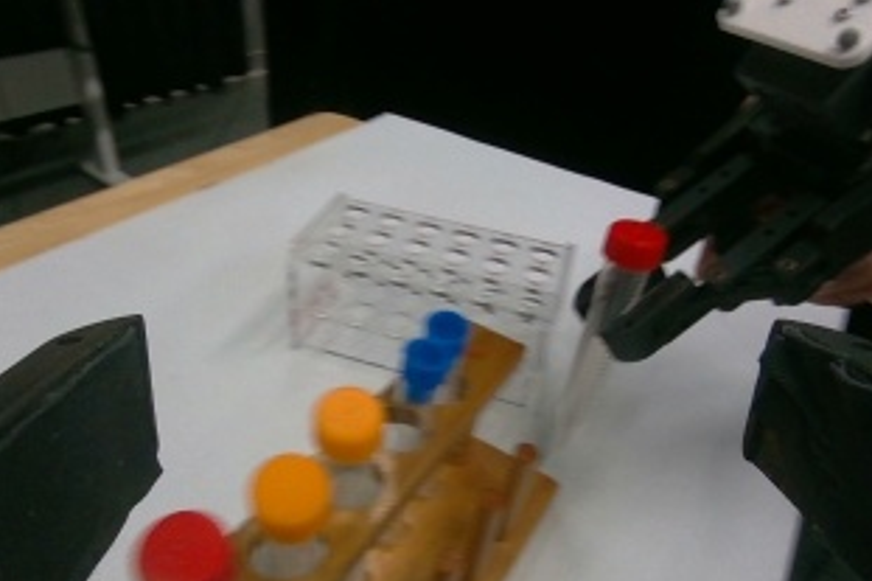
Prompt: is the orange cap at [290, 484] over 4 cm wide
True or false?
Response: false

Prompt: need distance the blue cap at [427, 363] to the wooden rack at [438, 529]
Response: 10.1 cm

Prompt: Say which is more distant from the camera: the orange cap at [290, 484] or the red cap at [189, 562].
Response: the orange cap

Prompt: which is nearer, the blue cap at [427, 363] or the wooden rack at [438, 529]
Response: the blue cap

